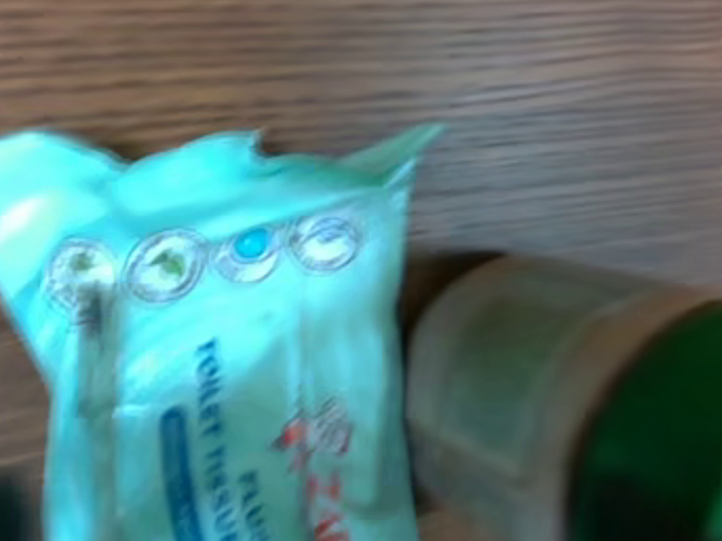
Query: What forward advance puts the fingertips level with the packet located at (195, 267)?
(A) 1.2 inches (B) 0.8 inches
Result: (A)
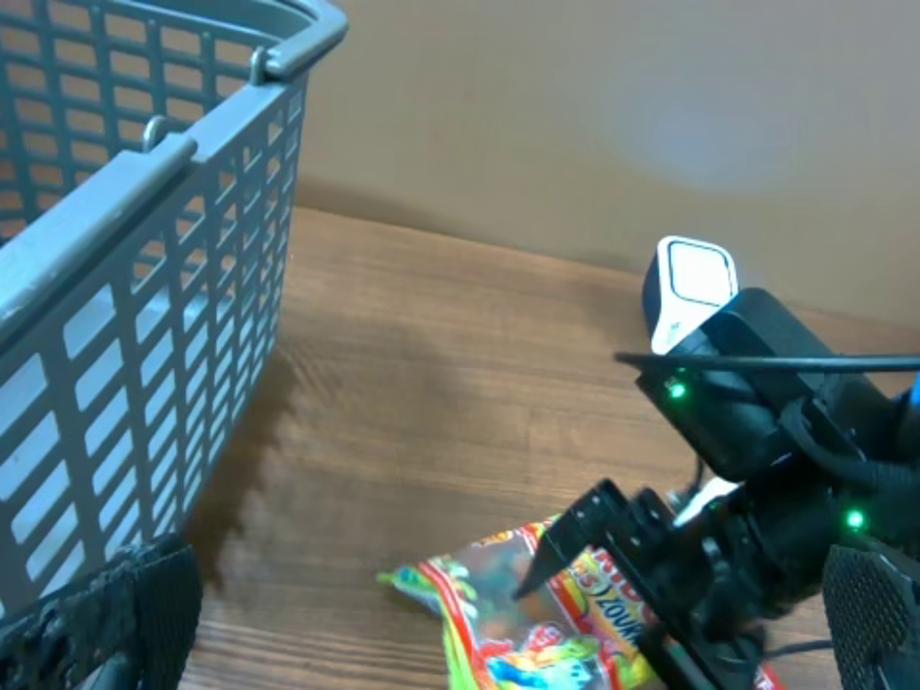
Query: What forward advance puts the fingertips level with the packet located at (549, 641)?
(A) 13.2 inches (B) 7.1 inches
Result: (B)
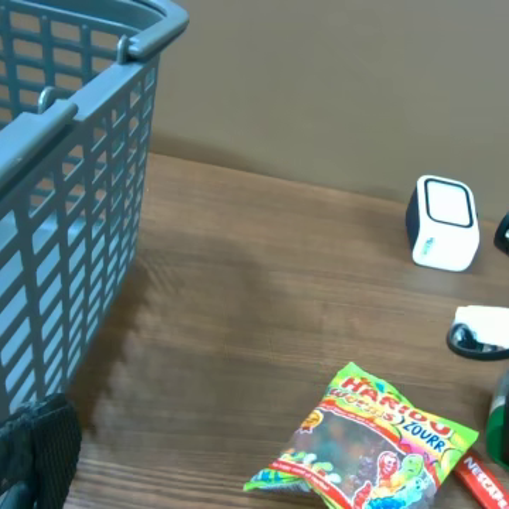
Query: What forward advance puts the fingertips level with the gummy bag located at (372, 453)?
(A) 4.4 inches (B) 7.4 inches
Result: (B)
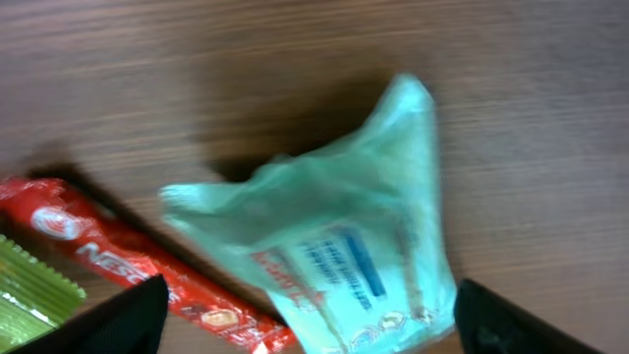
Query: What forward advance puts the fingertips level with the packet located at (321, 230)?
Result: 0.5 inches
